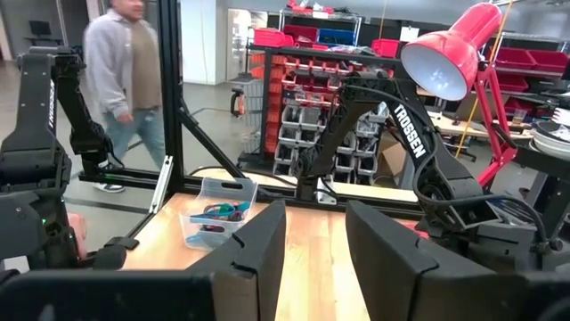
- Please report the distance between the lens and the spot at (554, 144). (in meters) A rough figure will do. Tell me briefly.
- Approximately 1.5 meters.
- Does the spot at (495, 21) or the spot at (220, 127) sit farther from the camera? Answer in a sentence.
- I'd go with the spot at (220, 127).
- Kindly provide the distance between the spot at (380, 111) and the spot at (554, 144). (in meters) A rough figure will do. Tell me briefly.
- Roughly 1.0 meters.
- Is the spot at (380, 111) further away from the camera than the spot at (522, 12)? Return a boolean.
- false
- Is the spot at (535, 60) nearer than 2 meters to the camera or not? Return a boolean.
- false
